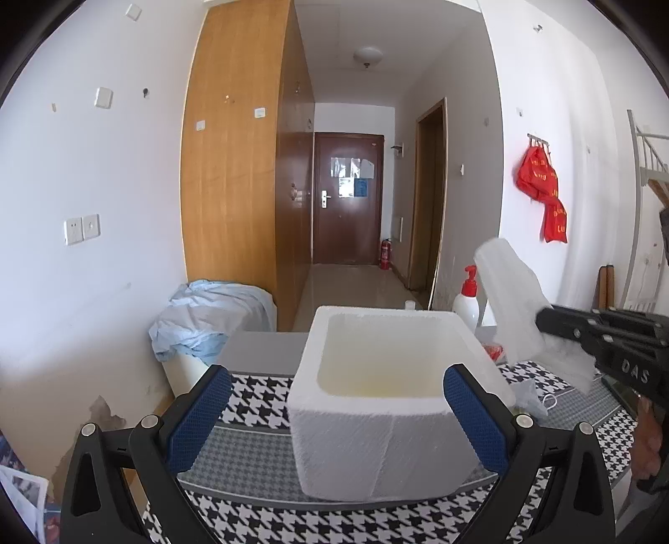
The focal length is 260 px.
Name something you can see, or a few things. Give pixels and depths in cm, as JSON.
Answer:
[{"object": "white foam box", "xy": [389, 402], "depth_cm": 16.6}]

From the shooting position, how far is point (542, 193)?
1066 millimetres

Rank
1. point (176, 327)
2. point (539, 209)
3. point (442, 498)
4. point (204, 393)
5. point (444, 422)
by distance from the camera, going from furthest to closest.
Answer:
point (539, 209) > point (176, 327) > point (442, 498) > point (444, 422) > point (204, 393)

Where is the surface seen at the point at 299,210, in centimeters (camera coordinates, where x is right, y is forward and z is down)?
(-34.8, 231.3, -76.0)

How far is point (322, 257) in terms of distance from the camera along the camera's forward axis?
3958 mm

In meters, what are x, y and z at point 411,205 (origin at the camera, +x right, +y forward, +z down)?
(0.882, 2.813, -1.005)

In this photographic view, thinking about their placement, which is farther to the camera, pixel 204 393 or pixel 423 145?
pixel 423 145

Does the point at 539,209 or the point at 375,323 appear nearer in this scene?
the point at 375,323

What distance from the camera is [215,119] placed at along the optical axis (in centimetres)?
108.8

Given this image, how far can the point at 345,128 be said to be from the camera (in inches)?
129.03

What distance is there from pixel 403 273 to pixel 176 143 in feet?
9.28

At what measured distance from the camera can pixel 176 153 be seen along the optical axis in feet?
3.59

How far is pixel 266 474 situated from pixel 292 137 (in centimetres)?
199.9

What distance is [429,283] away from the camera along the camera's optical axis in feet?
8.20

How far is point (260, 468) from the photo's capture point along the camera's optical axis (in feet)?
0.83

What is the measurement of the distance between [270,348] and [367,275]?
10.043 ft

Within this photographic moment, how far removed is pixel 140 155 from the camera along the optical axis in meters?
0.80

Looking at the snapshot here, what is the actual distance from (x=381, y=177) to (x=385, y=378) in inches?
147.58
